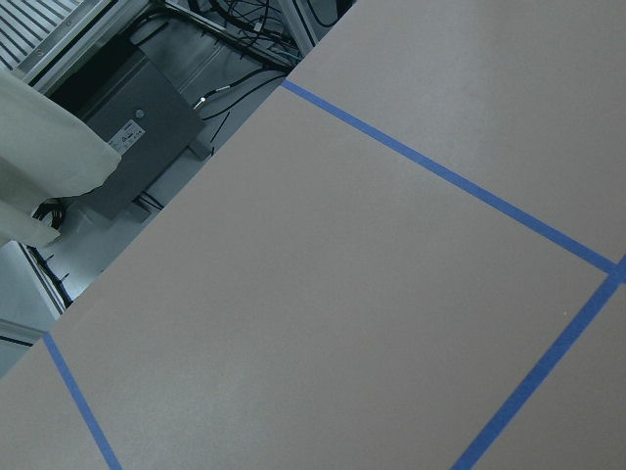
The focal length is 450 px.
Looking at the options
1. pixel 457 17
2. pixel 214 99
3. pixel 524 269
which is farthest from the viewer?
pixel 214 99

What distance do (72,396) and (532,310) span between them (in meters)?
0.442

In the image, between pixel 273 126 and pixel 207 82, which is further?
pixel 207 82

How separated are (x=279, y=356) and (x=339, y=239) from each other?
0.120 meters

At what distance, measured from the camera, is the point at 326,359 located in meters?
0.386

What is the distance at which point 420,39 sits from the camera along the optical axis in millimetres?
489

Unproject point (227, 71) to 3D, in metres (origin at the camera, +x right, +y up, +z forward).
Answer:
(-0.321, 0.618, 1.703)

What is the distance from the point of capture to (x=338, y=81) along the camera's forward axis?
19.92 inches

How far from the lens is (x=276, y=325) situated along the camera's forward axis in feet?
1.361

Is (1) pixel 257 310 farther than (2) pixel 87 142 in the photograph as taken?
No

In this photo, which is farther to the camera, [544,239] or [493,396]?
[544,239]

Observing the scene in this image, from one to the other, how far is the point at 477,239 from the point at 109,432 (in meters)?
0.383

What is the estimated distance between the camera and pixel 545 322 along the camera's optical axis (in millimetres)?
336

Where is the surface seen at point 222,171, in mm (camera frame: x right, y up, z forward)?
(-103, 74, 514)

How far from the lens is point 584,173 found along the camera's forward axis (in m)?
0.369

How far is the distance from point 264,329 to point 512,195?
24.7 cm

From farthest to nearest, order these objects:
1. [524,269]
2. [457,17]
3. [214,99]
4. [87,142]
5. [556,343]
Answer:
[214,99]
[87,142]
[457,17]
[524,269]
[556,343]

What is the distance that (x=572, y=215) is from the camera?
0.359 meters

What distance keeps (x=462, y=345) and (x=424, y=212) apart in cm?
12.0

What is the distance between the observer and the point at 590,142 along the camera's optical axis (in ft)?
1.237

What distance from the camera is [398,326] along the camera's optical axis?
1.229ft

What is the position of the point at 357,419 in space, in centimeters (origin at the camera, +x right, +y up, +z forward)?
(3.5, -14.4, 35.7)

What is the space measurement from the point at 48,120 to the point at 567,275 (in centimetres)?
91.2
